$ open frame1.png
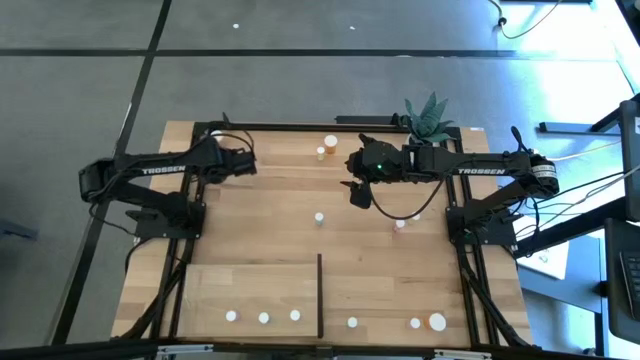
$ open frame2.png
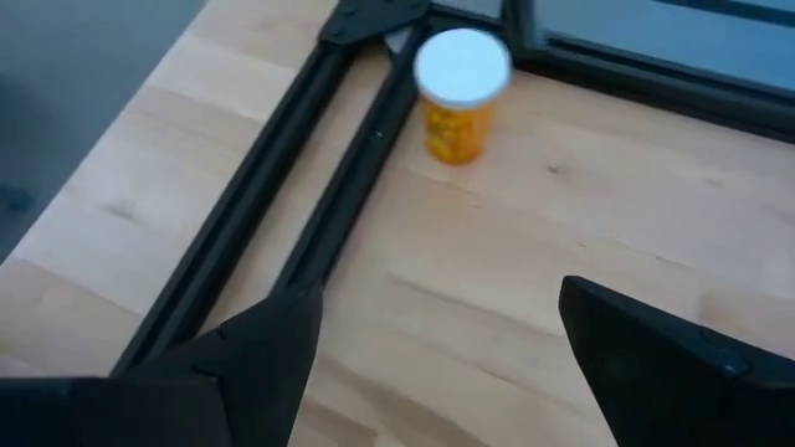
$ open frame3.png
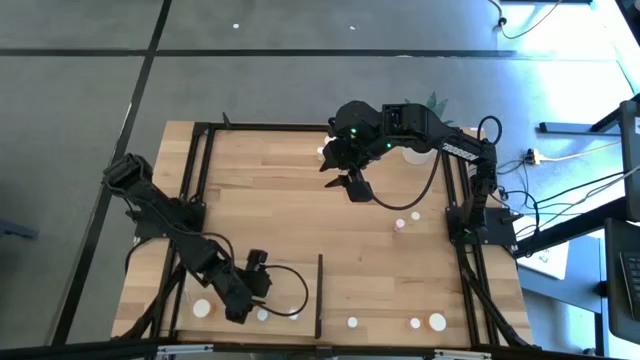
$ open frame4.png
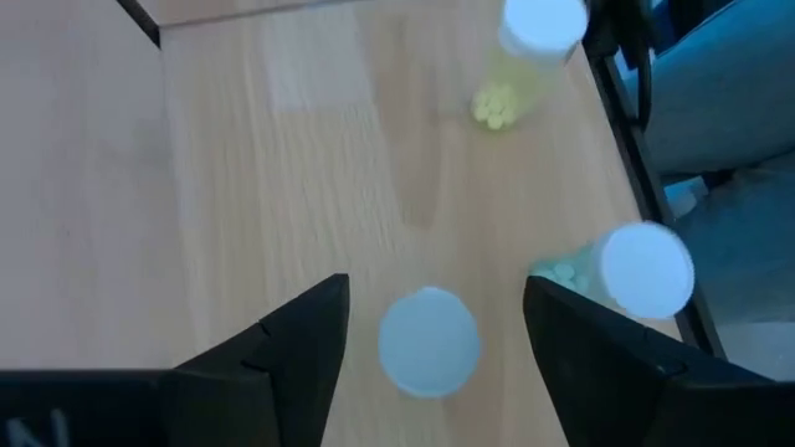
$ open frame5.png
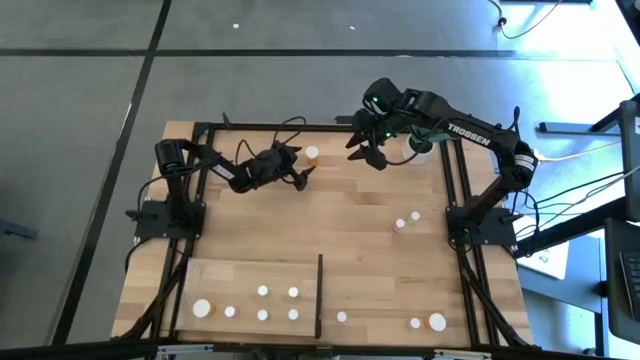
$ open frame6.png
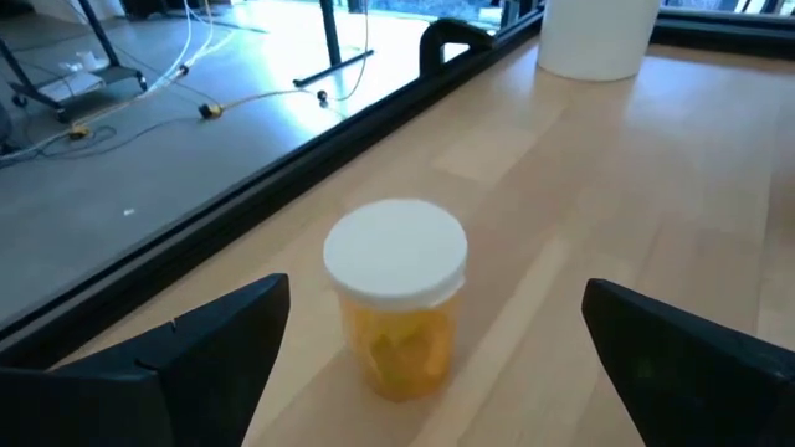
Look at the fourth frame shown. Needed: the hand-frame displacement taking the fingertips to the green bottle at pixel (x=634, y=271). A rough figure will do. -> right: 2 inches, up: 0 inches, forward: 0 inches
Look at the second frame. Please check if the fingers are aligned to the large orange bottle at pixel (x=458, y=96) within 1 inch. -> nope
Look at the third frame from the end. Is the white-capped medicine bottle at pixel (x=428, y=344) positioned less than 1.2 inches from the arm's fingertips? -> yep
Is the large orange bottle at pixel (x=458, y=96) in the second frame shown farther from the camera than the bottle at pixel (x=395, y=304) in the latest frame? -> yep
